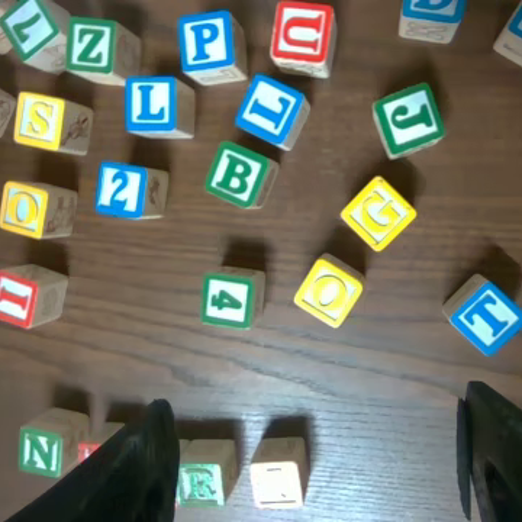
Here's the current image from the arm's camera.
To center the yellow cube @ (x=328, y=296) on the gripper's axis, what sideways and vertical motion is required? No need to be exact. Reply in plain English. It's 1 cm to the right and 6 cm down in the gripper's frame.
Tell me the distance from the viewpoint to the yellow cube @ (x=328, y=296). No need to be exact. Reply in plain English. 26 cm.
